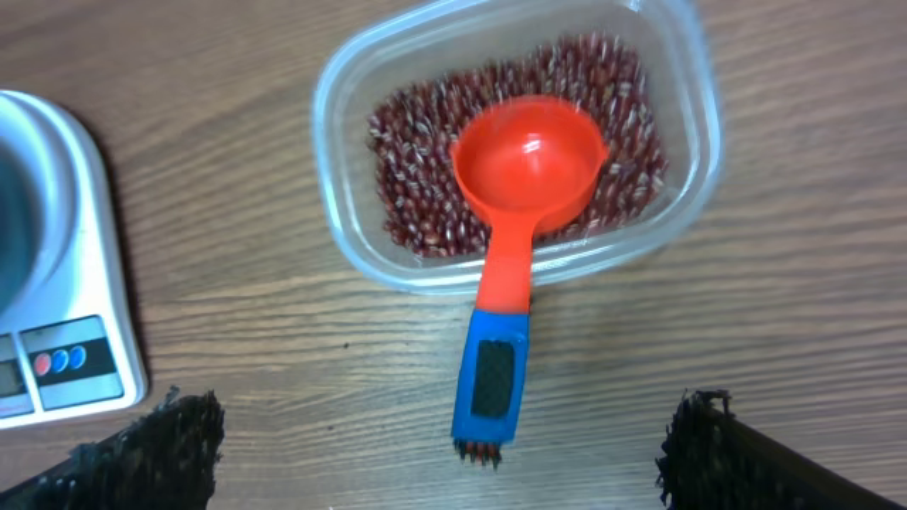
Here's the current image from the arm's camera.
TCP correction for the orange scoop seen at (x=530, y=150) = 3.8 cm right; 2.3 cm up
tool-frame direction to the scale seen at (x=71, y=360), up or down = Down
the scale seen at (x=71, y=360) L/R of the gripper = Left
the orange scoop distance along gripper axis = 15.3 cm
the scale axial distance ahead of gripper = 16.5 cm
